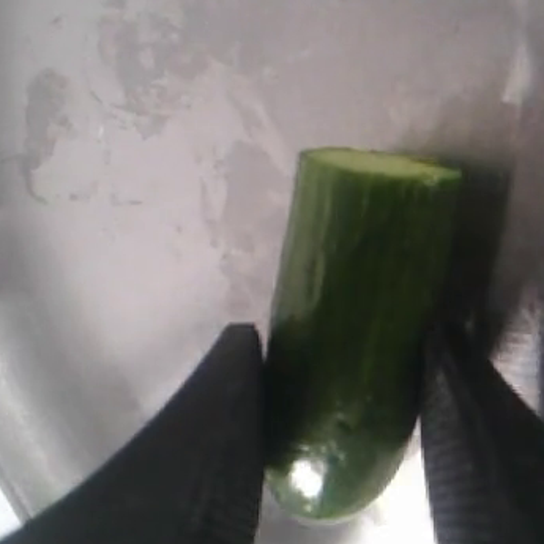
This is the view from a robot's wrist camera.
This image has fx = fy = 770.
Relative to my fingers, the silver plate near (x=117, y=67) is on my left.
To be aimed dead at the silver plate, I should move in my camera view up.
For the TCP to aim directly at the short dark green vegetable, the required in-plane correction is 0.1 inches to the right and 0.6 inches up.
